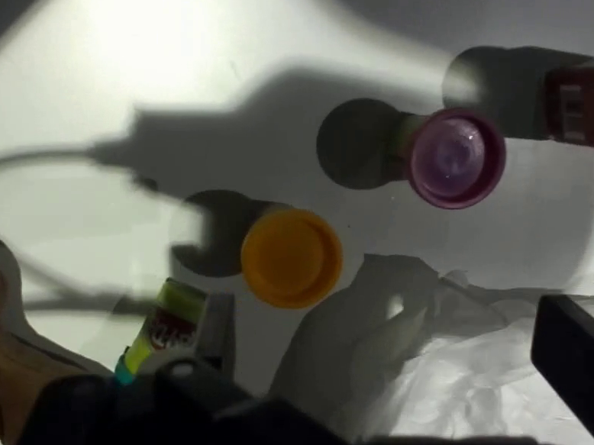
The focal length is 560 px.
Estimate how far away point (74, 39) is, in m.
0.288
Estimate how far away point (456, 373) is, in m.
0.362
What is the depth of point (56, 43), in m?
0.287
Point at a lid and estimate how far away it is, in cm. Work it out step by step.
Pixel: (290, 247)
Endpoints: (241, 258), (342, 258)
Size in the image = 342 - 241 = 101 px
Real size ≈ 5.0 cm
Distance = focal length × real size / size in the image = 560 × 5.0 / 101 = 27.7 cm
